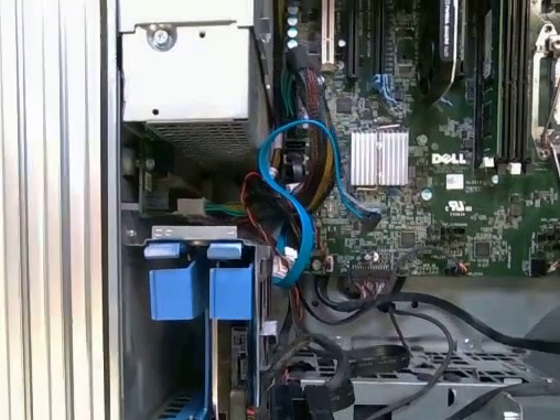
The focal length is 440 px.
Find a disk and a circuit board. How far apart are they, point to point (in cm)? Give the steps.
Disk: pixel (232, 293), depth ≈ 22.1 cm
Circuit board: pixel (439, 164), depth ≈ 33.9 cm
Gap in the image plane ≈ 18.0 cm
Depth gap = 33.9 - 22.1 = 11.8 cm
Total distance = √(gap in the image plane² + depth gap²) = √(18.0² + 11.8²) = 21.5 cm
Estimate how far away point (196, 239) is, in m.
0.224
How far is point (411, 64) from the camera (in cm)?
33.7
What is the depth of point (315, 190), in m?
0.292
